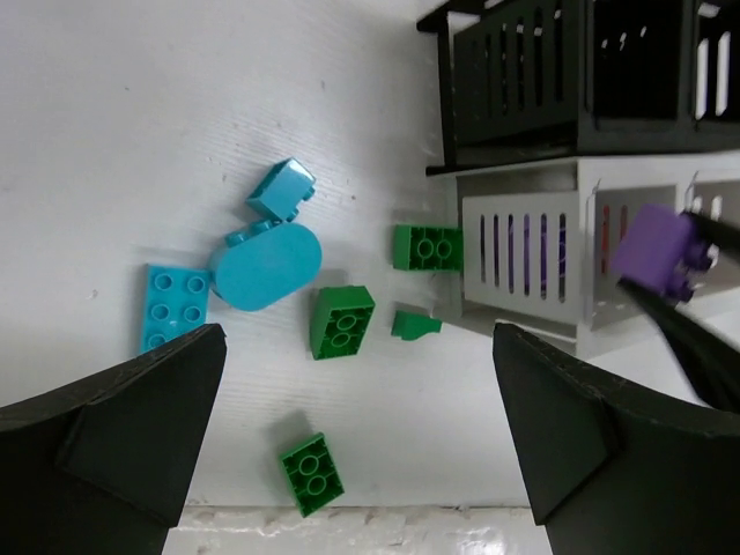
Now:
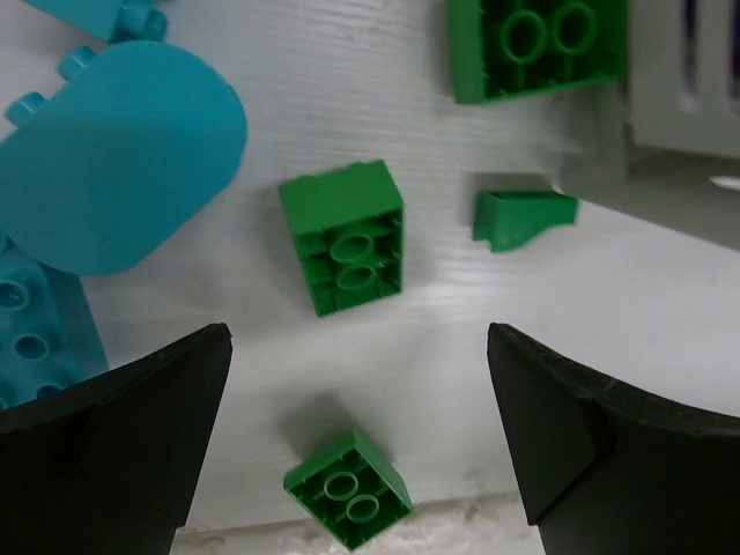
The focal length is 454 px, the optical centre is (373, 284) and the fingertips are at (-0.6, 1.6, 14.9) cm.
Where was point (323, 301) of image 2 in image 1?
[321, 350]
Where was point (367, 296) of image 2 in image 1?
[341, 352]
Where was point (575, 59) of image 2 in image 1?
[443, 260]
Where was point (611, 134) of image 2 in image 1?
[455, 295]
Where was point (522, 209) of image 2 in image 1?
[417, 321]
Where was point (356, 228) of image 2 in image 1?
[351, 313]
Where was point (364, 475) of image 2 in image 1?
[322, 461]
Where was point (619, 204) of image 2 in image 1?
[460, 325]
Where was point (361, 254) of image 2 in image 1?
[348, 327]
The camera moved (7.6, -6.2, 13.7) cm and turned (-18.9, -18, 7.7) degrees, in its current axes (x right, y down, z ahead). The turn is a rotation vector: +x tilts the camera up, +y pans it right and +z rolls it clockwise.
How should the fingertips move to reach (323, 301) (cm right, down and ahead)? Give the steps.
Same point in image 1: (321, 350)
Lens distortion: small
With the camera's turn undone = (321, 350) rotated by (18.9, 18, -7.7) degrees = (465, 194)
Disparity in x = 465 - 323 = 142 px
Pixels from centre = 465 - 373 = 92 px
Depth = (focal length * move right - pixels from centre * move ahead) / disparity = (454 * 7.6 - 92 * 13.7) / 142 = (3450.4 - 1260.4) / 142 = 2190 / 142 = 15.4 cm
Right of the camera = (x - centre x) * depth / focal length = (323 - 373) * 15.4 / 454 = -1.7 cm
Down from the camera = (y - centre y) * depth / focal length = (301 - 284) * 15.4 / 454 = 0.6 cm
Offset = (right, down, depth) - fingertips = (-1.7, 0.6, 15.4) - (-0.6, 1.6, 14.9) = (-1.1, -1.0, 0.5) cm
Between the fingers? maybe
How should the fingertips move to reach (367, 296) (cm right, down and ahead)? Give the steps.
Same point in image 1: (341, 352)
Lens distortion: small
With the camera's turn undone = (341, 352) rotated by (18.9, 18, -7.7) degrees = (486, 194)
Disparity in x = 486 - 367 = 119 px
Pixels from centre = 486 - 373 = 113 px
Depth = (focal length * move right - pixels from centre * move ahead) / disparity = (454 * 7.6 - 113 * 13.7) / 119 = (3450.4 - 1548.1) / 119 = 1902.3 / 119 = 16.0 cm
Right of the camera = (x - centre x) * depth / focal length = (367 - 373) * 16.0 / 454 = -0.2 cm
Down from the camera = (y - centre y) * depth / focal length = (296 - 284) * 16.0 / 454 = 0.4 cm
Offset = (right, down, depth) - fingertips = (-0.2, 0.4, 16.0) - (-0.6, 1.6, 14.9) = (0.4, -1.2, 1.1) cm
Between the fingers? no
